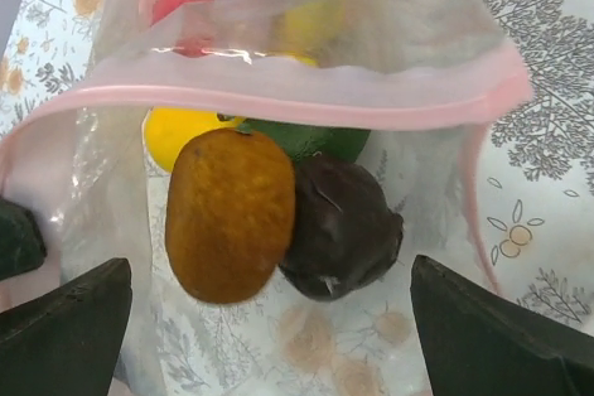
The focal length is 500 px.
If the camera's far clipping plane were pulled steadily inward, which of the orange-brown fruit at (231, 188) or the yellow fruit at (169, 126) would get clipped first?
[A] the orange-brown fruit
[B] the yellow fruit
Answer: [B] the yellow fruit
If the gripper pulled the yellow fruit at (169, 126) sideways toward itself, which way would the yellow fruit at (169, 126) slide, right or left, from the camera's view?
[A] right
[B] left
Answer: [A] right
